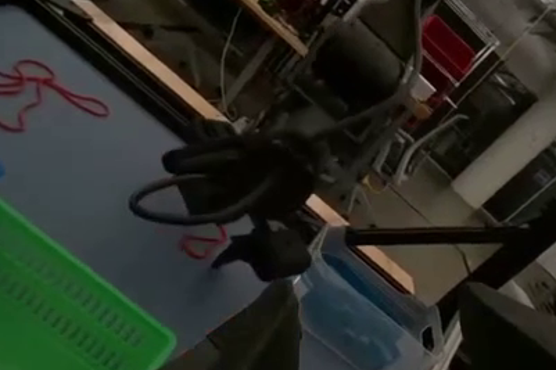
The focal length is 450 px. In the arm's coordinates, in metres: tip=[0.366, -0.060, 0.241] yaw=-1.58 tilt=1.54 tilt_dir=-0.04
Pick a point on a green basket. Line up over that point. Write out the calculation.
Green basket: at (15, 326)
Going straight down, the gripper lands: below the image
Gap right in the image ≈ -0.085 m
Gap up in the image ≈ 0.145 m
Image right, in the arm's axes = (cos(yaw), sin(yaw)) = (cos(-1.58), sin(-1.58)) = (-0.009, -1.000)
Image up, in the arm's axes = (-sin(yaw), cos(yaw)) = (1.000, -0.009)
Move = gap right × image right + gap up × image up = -0.085 × (-0.009, -1.000) + 0.145 × (1.000, -0.009) = (0.146, 0.084) m
Target = tip + move = (0.366, -0.060) + (0.146, 0.084) = (0.512, 0.024) m
Distance to move = √(0.146² + 0.084²) = 0.168 m
Lined up to begin with (within 0.02 m)? 0.168 ≥ 0.02, so no
